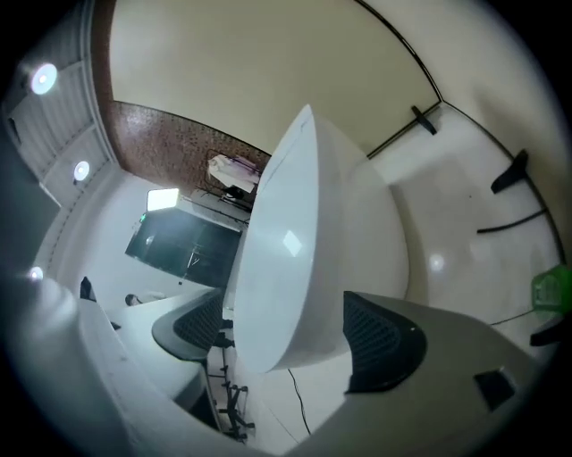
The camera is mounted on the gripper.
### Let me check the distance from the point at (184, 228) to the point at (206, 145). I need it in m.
2.72 m

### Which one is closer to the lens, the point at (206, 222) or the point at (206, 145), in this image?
the point at (206, 145)

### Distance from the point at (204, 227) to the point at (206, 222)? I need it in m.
0.17 m

